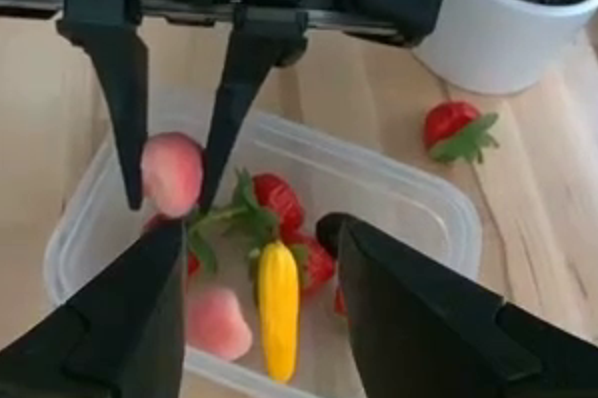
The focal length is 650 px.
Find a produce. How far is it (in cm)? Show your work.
Position in the image: (457, 139)
Opposite edges: (425, 132), (489, 132)
Size in pixels = 489 - 425 = 64 px
True size: about 3.4 cm
Depth = focal length * true size / size in pixels = 650 * 3.4 / 64 = 34.5 cm
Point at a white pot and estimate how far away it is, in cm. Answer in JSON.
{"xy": [503, 37], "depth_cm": 36.5}
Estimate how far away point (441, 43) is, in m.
0.394
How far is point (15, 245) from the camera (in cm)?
32.1
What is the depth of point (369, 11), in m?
0.228
